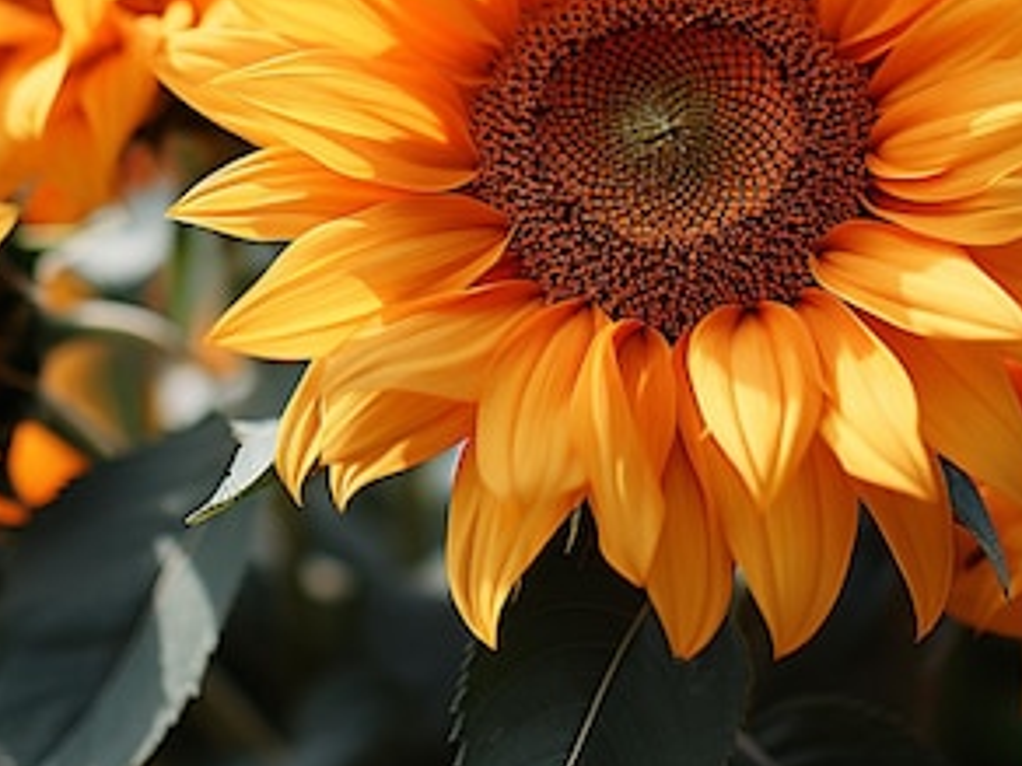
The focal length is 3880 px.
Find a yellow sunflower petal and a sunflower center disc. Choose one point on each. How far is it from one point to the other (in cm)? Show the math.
Yellow sunflower petal: pixel (358, 274), depth: about 53.8 cm
Sunflower center disc: pixel (673, 145), depth: about 57.7 cm
Gap across the image: about 4.9 cm
Depth gap = 57.7 - 53.8 = 3.9 cm
Distance = sqrt(gap across the image^2 + depth gap^2) = sqrt(4.9^2 + 3.9^2) = 6.3 cm
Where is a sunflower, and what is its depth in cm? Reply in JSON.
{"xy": [670, 145], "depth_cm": 57.7}
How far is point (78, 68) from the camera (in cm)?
59.7
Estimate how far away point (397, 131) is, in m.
0.551
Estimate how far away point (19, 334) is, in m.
0.615
